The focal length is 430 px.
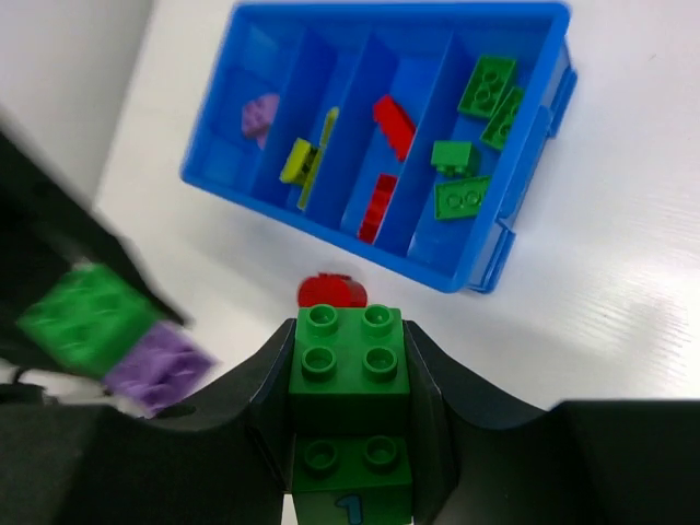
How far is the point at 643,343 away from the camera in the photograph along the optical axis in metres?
0.29

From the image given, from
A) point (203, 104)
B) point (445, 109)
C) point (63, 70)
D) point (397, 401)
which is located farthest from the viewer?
point (63, 70)

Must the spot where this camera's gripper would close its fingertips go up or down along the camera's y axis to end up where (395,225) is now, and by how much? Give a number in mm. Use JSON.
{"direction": "up", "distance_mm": 56}

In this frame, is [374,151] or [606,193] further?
[374,151]

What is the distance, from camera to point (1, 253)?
196mm

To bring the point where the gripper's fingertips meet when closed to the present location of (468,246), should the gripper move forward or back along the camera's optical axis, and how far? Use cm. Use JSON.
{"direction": "forward", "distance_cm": 13.1}

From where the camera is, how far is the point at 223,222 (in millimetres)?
544

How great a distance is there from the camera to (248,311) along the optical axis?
500 millimetres

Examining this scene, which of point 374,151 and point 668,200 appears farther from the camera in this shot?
point 374,151

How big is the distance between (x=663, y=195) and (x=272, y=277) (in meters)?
0.37

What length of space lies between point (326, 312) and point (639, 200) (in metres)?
0.28

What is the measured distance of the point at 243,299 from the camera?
1.663ft

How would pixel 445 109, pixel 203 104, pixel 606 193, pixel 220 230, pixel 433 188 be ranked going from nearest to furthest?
pixel 606 193
pixel 445 109
pixel 433 188
pixel 203 104
pixel 220 230

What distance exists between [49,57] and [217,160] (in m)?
0.46

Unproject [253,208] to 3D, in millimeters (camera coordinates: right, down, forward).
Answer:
(-96, -54, 393)

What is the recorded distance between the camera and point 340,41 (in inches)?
16.83

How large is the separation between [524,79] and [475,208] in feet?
0.36

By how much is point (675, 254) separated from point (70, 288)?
0.35 meters

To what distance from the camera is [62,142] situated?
2.467 ft

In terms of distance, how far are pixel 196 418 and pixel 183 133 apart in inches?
24.93

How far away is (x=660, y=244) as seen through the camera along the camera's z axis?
29.1 centimetres

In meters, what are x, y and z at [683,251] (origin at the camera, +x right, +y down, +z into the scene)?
(0.217, -0.011, 0.284)

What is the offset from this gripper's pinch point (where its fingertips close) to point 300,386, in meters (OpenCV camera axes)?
(-0.012, 0.009, -0.040)

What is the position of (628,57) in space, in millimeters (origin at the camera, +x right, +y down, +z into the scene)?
(200, -156, 315)

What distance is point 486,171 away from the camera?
0.36 metres

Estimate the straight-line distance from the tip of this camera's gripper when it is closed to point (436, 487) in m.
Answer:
0.07

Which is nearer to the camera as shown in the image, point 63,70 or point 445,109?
point 445,109
